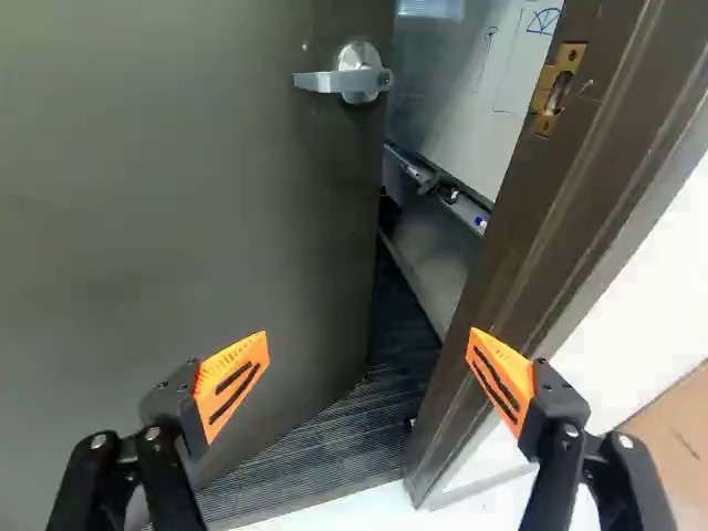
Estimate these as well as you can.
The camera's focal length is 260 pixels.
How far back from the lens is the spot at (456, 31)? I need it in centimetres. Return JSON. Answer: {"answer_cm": 81.1}
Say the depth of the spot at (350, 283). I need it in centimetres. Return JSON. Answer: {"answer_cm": 73.6}
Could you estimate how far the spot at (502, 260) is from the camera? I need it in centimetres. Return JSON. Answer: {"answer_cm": 28.8}
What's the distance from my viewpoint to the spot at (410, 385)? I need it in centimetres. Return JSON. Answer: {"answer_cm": 106.3}
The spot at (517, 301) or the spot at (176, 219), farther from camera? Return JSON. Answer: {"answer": "spot at (176, 219)"}
